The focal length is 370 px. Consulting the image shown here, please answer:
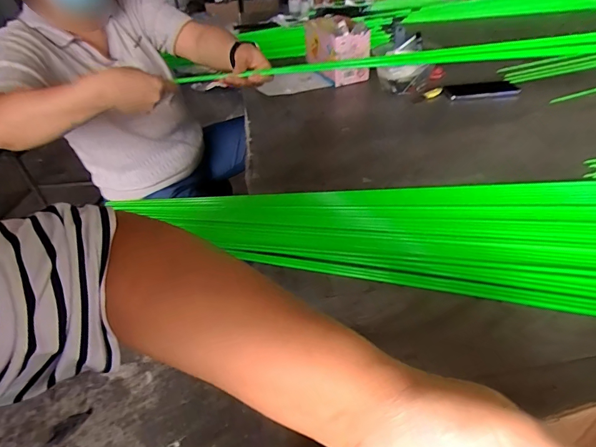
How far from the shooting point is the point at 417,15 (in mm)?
1494

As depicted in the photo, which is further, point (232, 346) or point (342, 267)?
point (342, 267)

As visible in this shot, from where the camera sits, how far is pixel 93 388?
3.956 feet

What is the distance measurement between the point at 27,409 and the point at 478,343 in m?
1.409

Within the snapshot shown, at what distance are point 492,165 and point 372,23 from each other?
38.53 inches

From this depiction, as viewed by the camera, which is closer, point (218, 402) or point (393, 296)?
point (393, 296)

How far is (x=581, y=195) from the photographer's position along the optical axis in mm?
552

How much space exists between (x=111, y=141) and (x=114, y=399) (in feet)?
2.709

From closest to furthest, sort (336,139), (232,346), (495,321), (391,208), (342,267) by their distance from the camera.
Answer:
1. (232,346)
2. (495,321)
3. (342,267)
4. (391,208)
5. (336,139)

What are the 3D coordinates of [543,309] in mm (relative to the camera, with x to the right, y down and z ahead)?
(280, 98, 419)

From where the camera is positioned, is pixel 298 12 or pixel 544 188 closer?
pixel 544 188

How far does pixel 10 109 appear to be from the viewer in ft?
1.804

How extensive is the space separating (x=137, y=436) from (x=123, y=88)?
1005 millimetres

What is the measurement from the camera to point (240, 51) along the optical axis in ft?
2.122

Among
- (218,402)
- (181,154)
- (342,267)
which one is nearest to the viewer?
(342,267)

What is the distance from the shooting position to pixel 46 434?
1092 mm

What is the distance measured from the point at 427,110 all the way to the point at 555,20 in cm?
110.4

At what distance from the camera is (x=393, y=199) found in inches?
22.55

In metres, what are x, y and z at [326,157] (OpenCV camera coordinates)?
(0.057, -0.133, 0.733)

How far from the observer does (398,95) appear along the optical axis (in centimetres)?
90.7

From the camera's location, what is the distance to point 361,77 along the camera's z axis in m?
0.988

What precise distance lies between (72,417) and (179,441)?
0.352m

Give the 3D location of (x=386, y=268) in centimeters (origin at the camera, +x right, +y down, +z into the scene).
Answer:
(11.4, 5.9, 47.6)
